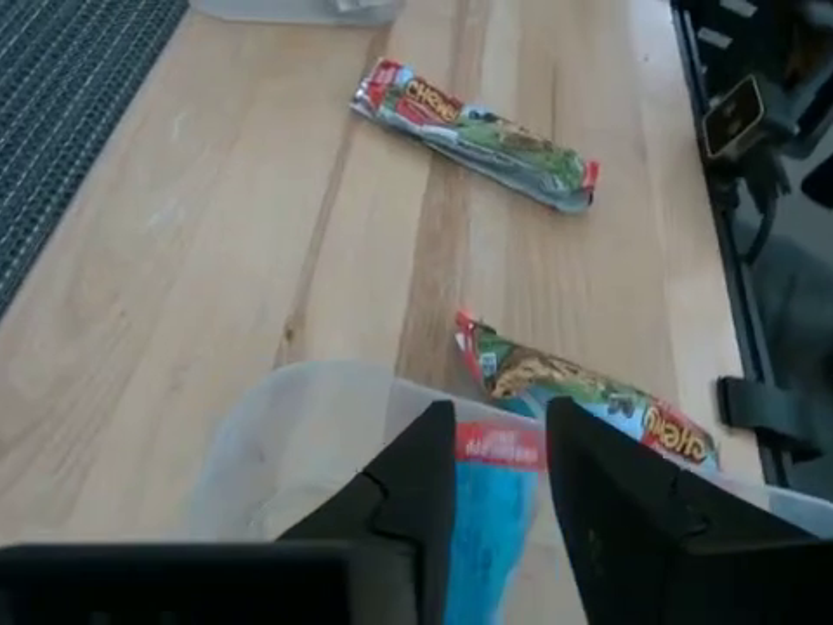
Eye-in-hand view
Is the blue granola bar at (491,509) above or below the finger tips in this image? In the image, the blue granola bar at (491,509) is below the finger tips.
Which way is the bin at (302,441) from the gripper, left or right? Left for the bin at (302,441).
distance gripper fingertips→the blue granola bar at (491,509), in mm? The gap is 39 mm.
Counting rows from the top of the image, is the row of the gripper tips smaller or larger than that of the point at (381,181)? The row number is larger for the gripper tips.
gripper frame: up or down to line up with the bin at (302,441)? The gripper should go down.
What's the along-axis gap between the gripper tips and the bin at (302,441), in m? Around 0.082 m to go.
